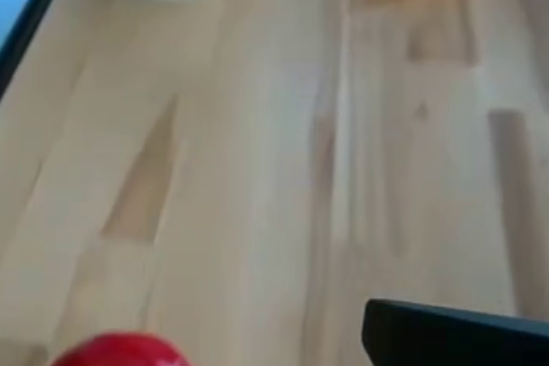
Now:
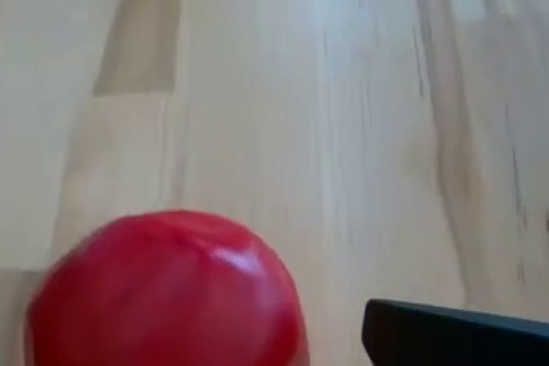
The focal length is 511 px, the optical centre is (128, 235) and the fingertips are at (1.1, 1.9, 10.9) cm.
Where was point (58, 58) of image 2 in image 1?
[81, 203]
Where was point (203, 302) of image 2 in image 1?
out of view
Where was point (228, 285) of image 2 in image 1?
out of view
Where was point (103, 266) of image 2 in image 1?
[94, 361]
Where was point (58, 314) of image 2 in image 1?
out of view
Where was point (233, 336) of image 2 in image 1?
out of view
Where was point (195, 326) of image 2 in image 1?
out of view
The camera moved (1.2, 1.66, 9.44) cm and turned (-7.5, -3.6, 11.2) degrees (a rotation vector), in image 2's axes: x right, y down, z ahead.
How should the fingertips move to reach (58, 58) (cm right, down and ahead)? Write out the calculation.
Match in image 1: (81, 203)
Lens distortion: small
Without the rotation = (81, 203) rotated by (7.5, 3.6, -11.2) degrees = (101, 142)
Parallax in y = 142 − 58 = 84 px
Pixels from centre = 142 − 235 = -93 px
Depth = (focal length × move down − pixels from centre × move ahead) ÷ parallax = (511 × 1.66 − (-93) × 9.44) ÷ 84 = (848.26 − (-877.92)) ÷ 84 = 1726.18 ÷ 84 = 20.5 cm
Right of the camera = (x − centre x) × depth ÷ focal length = (58 − 128) × 20.5 ÷ 511 = -2.8 cm
Down from the camera = (y − centre y) × depth ÷ focal length = (58 − 235) × 20.5 ÷ 511 = -7.1 cm
From the fingertips = (right, down, depth) − fingertips = (-2.8, -7.1, 20.5) − (1.1, 1.9, 10.9) = (-3.9, -9.0, 9.6) cm
Would closing now pinch that exact spot? no
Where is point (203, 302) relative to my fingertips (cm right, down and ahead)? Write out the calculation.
Match in image 1: out of view, so can't triangulate
Estimated depth ≈ 10.2 cm
Right of the camera = (x − centre x) × depth ÷ focal length = (203 − 128) × 10.2 ÷ 511 = 1.5 cm
Down from the camera = (y − centre y) × depth ÷ focal length = (302 − 235) × 10.2 ÷ 511 = 1.3 cm
From the fingertips = (right, down, depth) − fingertips = (1.5, 1.3, 10.2) − (1.1, 1.9, 10.9) = (0.4, -0.6, -0.7) cm
Would closing now pinch that exact spot? yes
